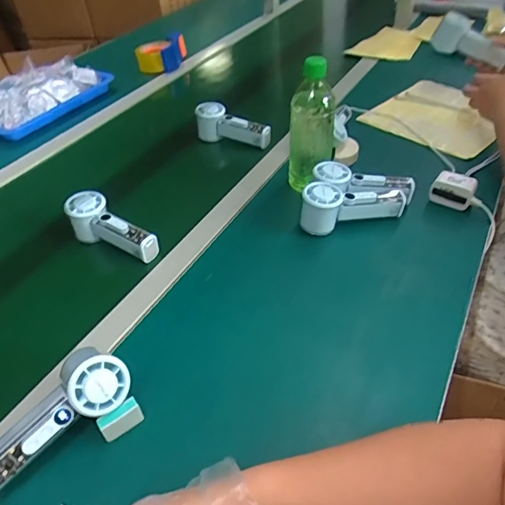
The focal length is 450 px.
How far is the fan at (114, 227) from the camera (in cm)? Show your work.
Edge pixels: (66, 199), (149, 263)
True span ≈ 15.2 cm
Span in the image = √((149 − 66)² + (263 − 199)²) = 105 px
Depth = focal length × true span / span in the image = 450 × 15.2 / 105 = 65.1 cm
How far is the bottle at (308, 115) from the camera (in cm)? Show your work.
Edge pixels: (313, 55), (309, 183)
True span ≈ 19.8 cm
Span in the image = √((313 − 309)² + (183 − 55)²) = 128 px
Depth = focal length × true span / span in the image = 450 × 19.8 / 128 = 69.6 cm
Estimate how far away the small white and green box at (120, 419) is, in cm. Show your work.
Edge pixels: (100, 433), (140, 406)
True span ≈ 4.7 cm
Span in the image = √((140 − 100)² + (433 − 406)²) = 48 px
Depth = focal length × true span / span in the image = 450 × 4.7 / 48 = 44.1 cm
